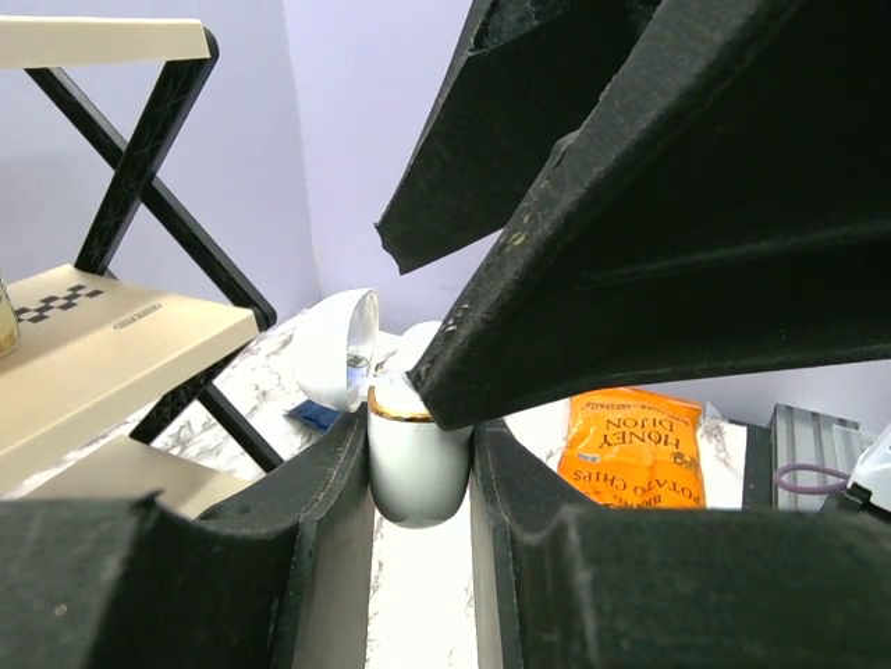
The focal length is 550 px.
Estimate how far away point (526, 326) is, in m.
0.083
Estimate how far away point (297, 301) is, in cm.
95.3
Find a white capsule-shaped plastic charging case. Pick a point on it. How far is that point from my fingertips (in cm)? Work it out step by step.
Where the fingertips would meet: pixel (425, 410), depth ≈ 14.9 cm
White capsule-shaped plastic charging case: pixel (419, 467), depth ≈ 10.5 cm
Forward = object depth - fingertip depth = 10.5 - 14.9 = -4.4 cm
Right of the fingertips ≈ 0.1 cm
Down from the fingertips ≈ 0.6 cm
Total distance = sqrt(forward^2 + right^2 + down^2) = sqrt((-4.4)^2 + 0.1^2 + 0.6^2) = 4.4 cm
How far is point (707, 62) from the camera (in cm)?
5.6
